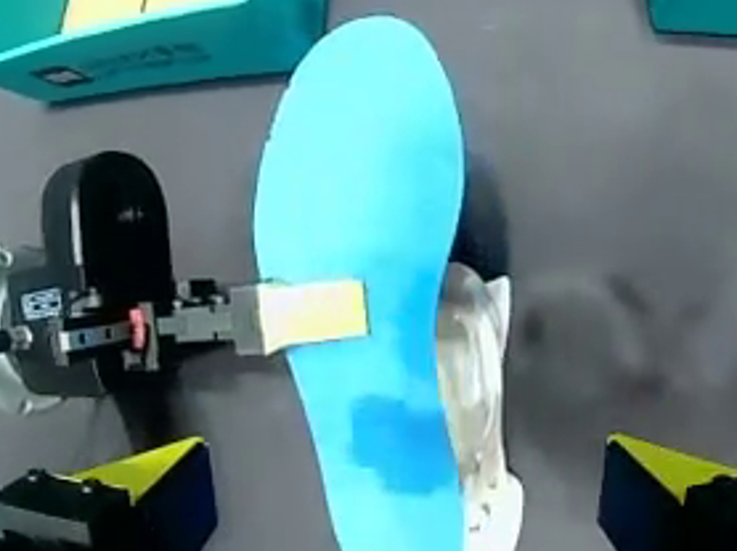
What's the depth of the spot at pixel (x=444, y=533) in this frame? Measure in mm. No need to be exact.
221
Which would the camera see as farther away: the spot at pixel (x=295, y=282) or the spot at pixel (x=722, y=184)?
spot at pixel (x=722, y=184)
From the camera, how far is the spot at pixel (x=446, y=30)? Measure in mm. No need to be exact.
443
Could you work out the distance between the spot at pixel (x=446, y=30) and the spot at pixel (x=319, y=133)? Measure in mm. No need to be exact.
272
What is the depth value of the spot at pixel (x=526, y=509)? Measure in mm. No need to be exact.
422
What distance is there between the spot at pixel (x=444, y=533) and the spot at pixel (x=295, y=282)? Measure in mm. No need to be exact.
124
what is distance of the spot at pixel (x=319, y=133) to the camera
Measure in mm. No need to be exact.
231
